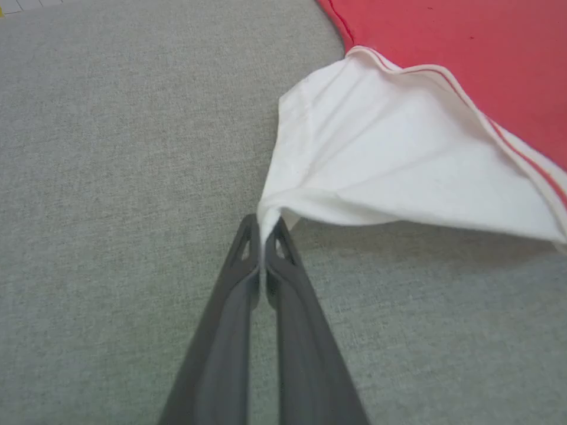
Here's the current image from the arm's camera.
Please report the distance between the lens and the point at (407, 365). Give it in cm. 12.4 cm.
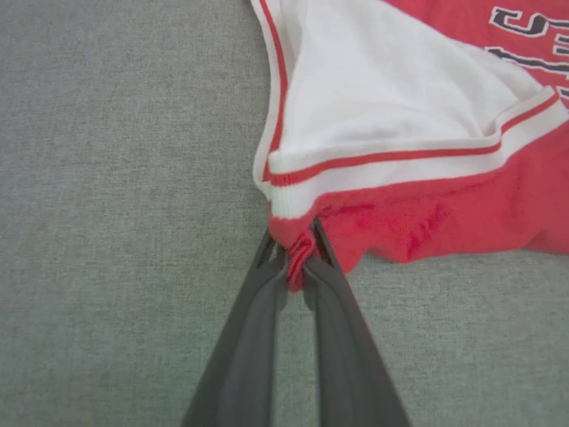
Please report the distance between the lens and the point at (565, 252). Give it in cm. 13.0 cm.
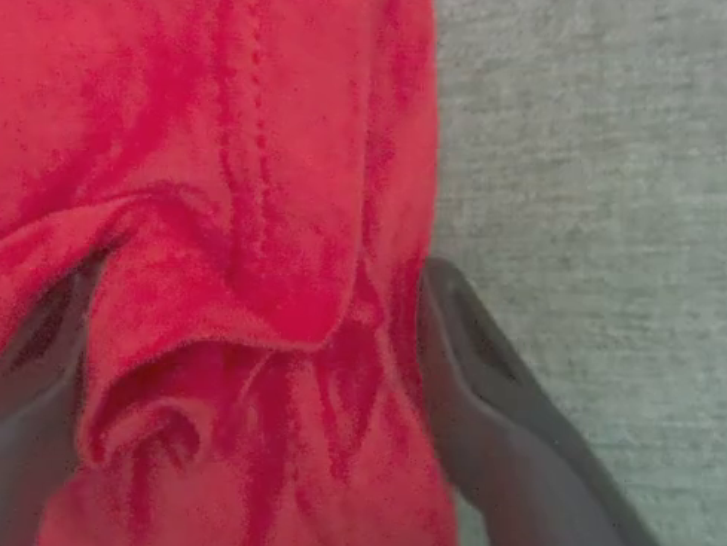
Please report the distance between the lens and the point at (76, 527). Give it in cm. 9.8 cm.
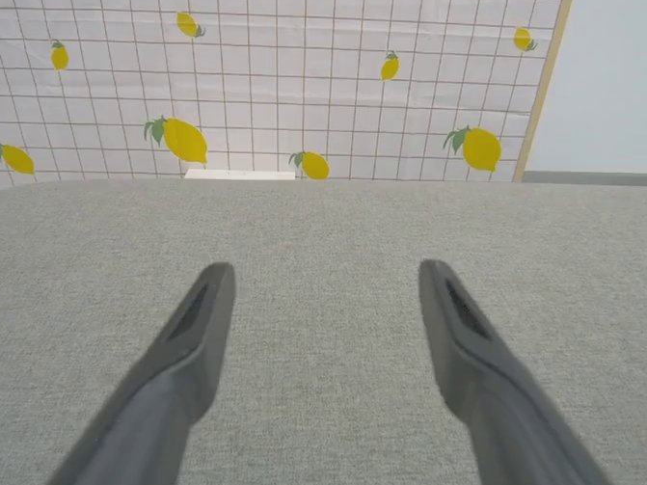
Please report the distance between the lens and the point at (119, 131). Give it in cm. 89.9 cm.
